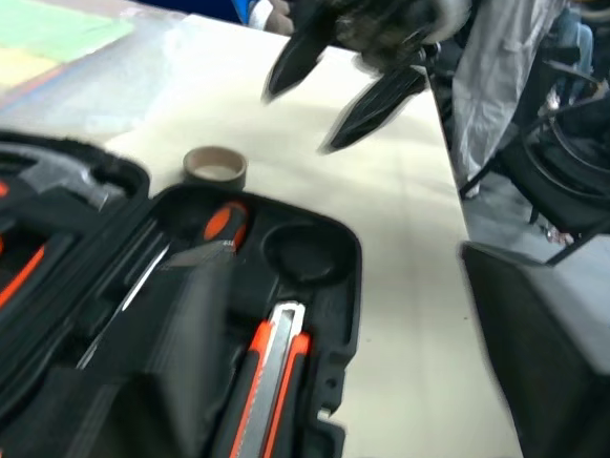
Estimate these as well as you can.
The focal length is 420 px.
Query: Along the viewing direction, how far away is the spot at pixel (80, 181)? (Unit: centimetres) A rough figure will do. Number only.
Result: 27
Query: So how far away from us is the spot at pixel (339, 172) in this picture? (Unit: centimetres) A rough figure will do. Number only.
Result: 37
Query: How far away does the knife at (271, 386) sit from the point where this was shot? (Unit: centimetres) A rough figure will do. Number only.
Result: 19
